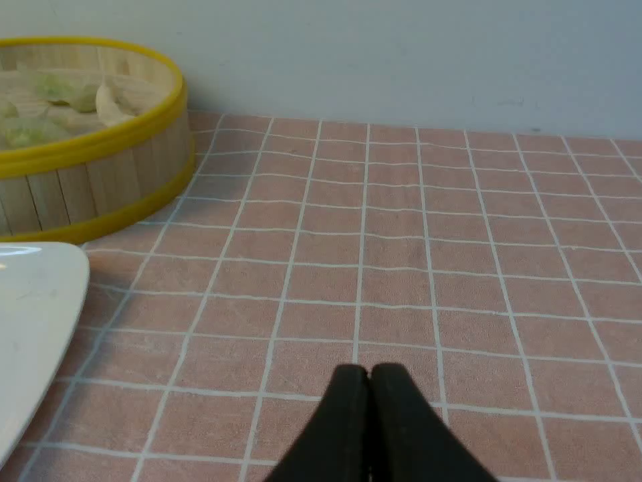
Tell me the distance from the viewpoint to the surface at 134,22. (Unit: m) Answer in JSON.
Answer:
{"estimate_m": 0.586}
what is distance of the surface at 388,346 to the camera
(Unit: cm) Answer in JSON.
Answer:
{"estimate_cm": 34.3}
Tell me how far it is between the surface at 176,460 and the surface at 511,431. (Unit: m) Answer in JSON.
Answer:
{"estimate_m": 0.160}
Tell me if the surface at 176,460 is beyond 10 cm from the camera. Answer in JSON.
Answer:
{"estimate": true}
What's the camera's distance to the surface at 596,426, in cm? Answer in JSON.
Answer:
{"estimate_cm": 29.5}
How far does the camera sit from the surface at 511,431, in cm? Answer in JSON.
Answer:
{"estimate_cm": 29.3}
